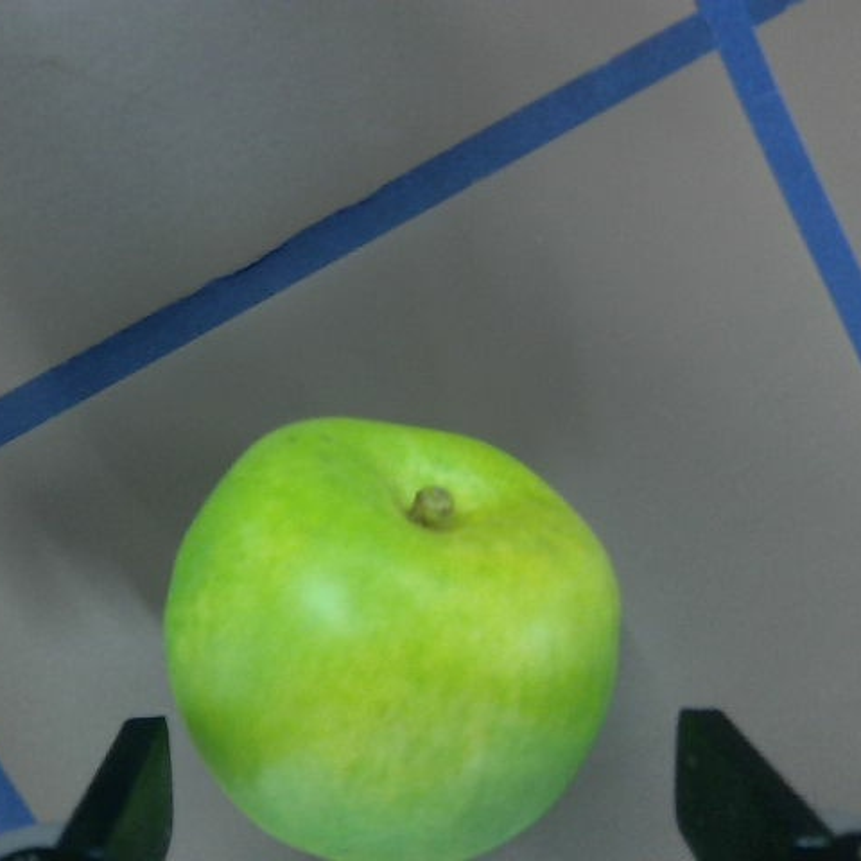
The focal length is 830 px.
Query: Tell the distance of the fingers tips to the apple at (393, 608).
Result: 3.3 centimetres in a straight line.
